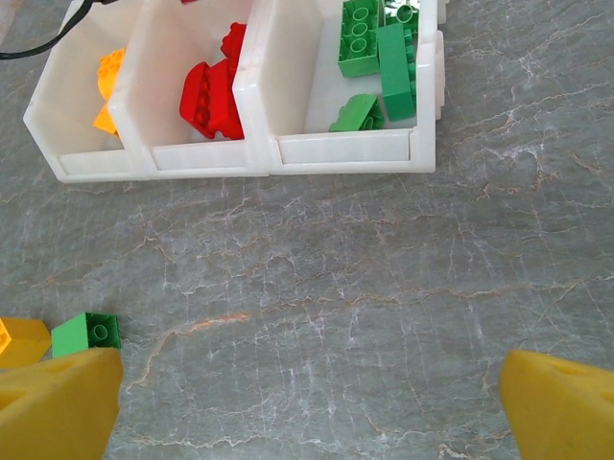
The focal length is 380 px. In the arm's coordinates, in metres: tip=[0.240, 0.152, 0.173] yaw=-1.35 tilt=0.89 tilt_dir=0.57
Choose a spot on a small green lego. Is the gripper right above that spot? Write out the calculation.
Small green lego: at (86, 331)
Going straight down, the gripper lands at: (412, 369)
Offset right in the image ~ -0.246 m
Offset up in the image ~ 0.029 m
Image right, in the arm's axes = (cos(yaw), sin(yaw)) = (cos(-1.35), sin(-1.35)) = (0.219, -0.976)
Image up, in the arm's axes = (-sin(yaw), cos(yaw)) = (0.976, 0.219)
Move = offset right * image right + offset up * image up = -0.246 * (0.219, -0.976) + 0.029 * (0.976, 0.219) = (-0.026, 0.246) m
Target = tip + move = (0.240, 0.152) + (-0.026, 0.246) = (0.214, 0.398) m
Length of the move = sqrt((-0.026)**2 + 0.246**2) = 0.247 m
Lined up (within 0.02 m)? 0.247 >= 0.02, so no
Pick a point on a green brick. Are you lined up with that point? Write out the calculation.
Green brick: at (395, 52)
Going straight down, the gripper lands at: (412, 369)
Offset right in the image ~ 0.015 m (measured in the arm's xy plane; from this camera angle, the point appears left of the landing spot)
Offset up in the image ~ 0.212 m
Image right, in the arm's axes = (cos(yaw), sin(yaw)) = (cos(-1.35), sin(-1.35)) = (0.219, -0.976)
Image up, in the arm's axes = (-sin(yaw), cos(yaw)) = (0.976, 0.219)
Move = offset right * image right + offset up * image up = 0.015 * (0.219, -0.976) + 0.212 * (0.976, 0.219) = (0.210, 0.032) m
Target = tip + move = (0.240, 0.152) + (0.210, 0.032) = (0.450, 0.184) m
Length of the move = sqrt(0.210**2 + 0.032**2) = 0.212 m
Lined up (within 0.02 m)? 0.212 >= 0.02, so no
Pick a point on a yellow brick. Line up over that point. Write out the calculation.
Yellow brick: at (24, 337)
Going straight down, the gripper lands at: (412, 369)
Offset right in the image ~ -0.326 m
Offset up in the image ~ 0.026 m
Image right, in the arm's axes = (cos(yaw), sin(yaw)) = (cos(-1.35), sin(-1.35)) = (0.219, -0.976)
Image up, in the arm's axes = (-sin(yaw), cos(yaw)) = (0.976, 0.219)
Move = offset right * image right + offset up * image up = -0.326 * (0.219, -0.976) + 0.026 * (0.976, 0.219) = (-0.046, 0.324) m
Target = tip + move = (0.240, 0.152) + (-0.046, 0.324) = (0.194, 0.476) m
Length of the move = sqrt((-0.046)**2 + 0.324**2) = 0.327 m
Lined up already (within 0.02 m)? 0.327 >= 0.02, so no
